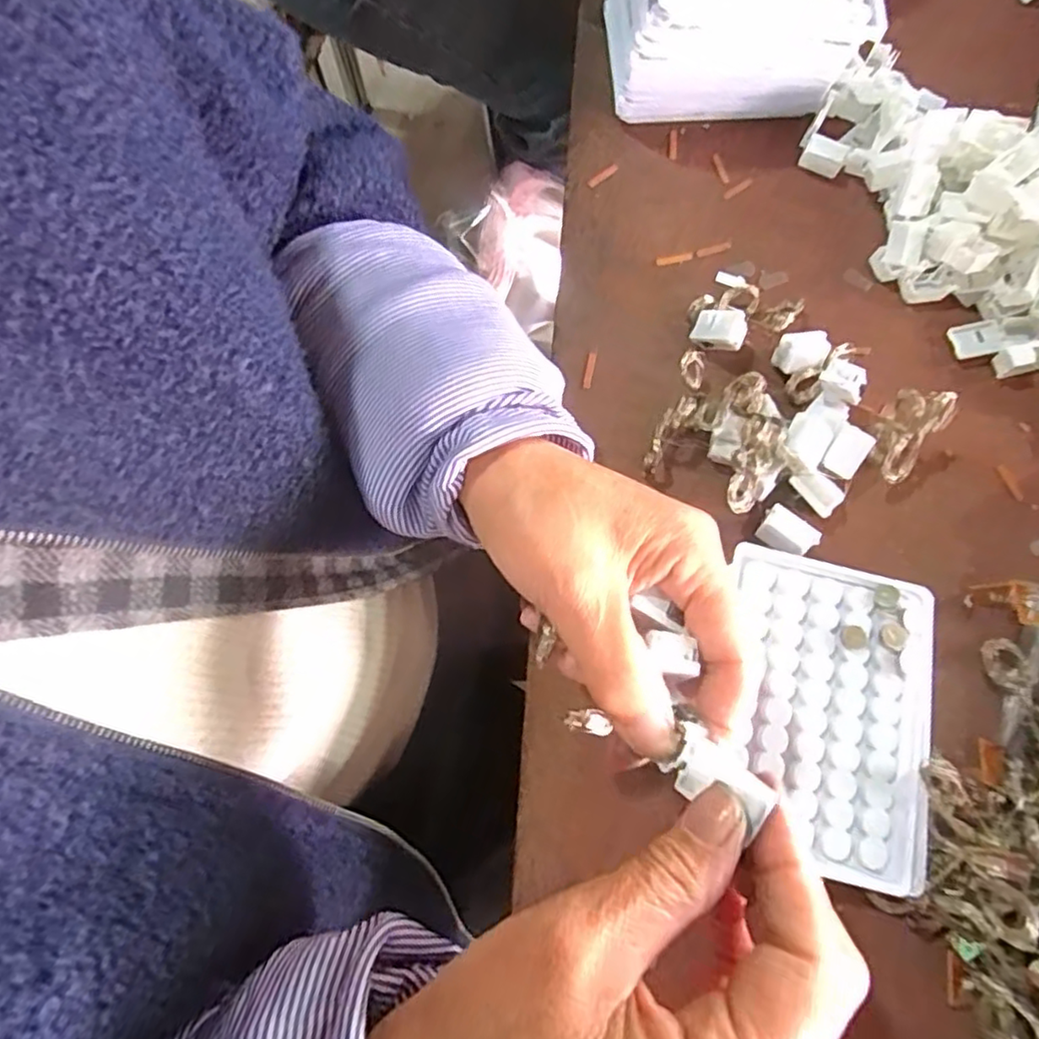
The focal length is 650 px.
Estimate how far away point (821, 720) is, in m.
0.29
